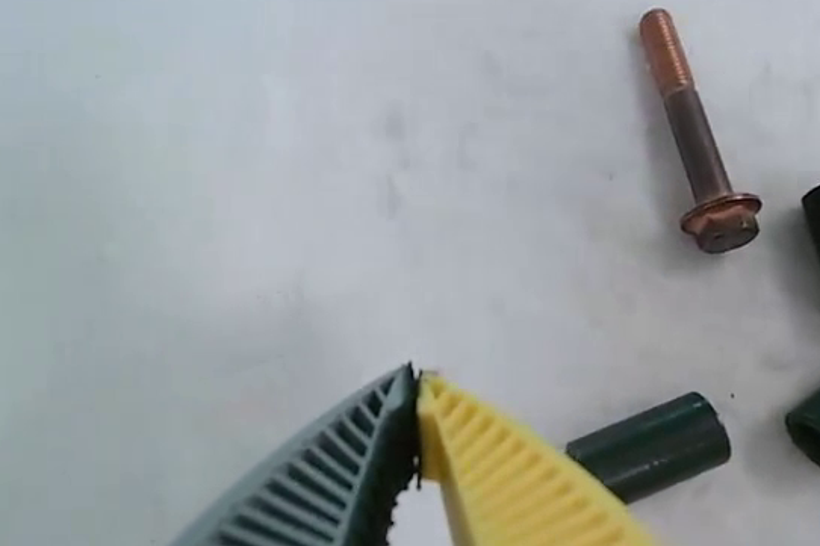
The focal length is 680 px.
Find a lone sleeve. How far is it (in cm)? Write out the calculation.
Position in the image: (649, 445)
Edges: (635, 416), (665, 487)
Size in pixels = sqrt((665 - 635)**2 + (487 - 416)**2) = 77 px
True size ~ 1.9 cm
Depth = focal length * true size / size in pixels = 680 * 1.9 / 77 = 16.8 cm
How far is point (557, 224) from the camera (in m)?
0.20
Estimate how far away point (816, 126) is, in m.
0.21
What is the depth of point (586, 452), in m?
0.18
